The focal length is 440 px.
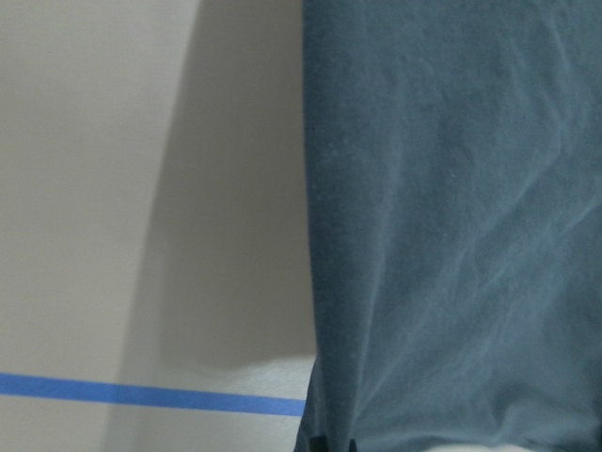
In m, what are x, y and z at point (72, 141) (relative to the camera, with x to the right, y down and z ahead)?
(-0.091, -0.035, 0.174)

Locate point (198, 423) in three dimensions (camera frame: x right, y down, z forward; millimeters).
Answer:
(-52, 98, 221)

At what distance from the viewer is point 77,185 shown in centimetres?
17.8

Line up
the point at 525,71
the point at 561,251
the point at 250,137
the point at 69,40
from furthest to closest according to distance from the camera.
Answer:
the point at 561,251, the point at 525,71, the point at 250,137, the point at 69,40

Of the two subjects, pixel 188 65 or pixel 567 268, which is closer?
pixel 188 65

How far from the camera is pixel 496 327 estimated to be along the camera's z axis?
0.265 m

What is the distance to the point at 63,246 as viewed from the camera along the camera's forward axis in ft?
0.596

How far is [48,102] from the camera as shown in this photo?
6.62 inches

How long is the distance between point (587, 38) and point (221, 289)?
9.20 inches

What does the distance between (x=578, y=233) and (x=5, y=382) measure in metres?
0.322

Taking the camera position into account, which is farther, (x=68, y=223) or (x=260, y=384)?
(x=260, y=384)

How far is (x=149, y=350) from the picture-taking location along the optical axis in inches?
8.02

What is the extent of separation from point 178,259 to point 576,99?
228mm

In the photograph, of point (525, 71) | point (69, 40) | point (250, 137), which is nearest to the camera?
point (69, 40)

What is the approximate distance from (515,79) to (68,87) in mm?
206

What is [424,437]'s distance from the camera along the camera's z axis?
266 millimetres

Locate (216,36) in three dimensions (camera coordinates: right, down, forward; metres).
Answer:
(-0.036, -0.081, 0.185)

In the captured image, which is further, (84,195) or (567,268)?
(567,268)

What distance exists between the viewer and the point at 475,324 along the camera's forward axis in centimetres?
25.2

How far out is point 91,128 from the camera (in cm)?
17.6

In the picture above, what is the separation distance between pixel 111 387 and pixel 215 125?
5.06 inches

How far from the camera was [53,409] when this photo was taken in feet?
0.636

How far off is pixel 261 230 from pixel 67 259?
0.084 metres
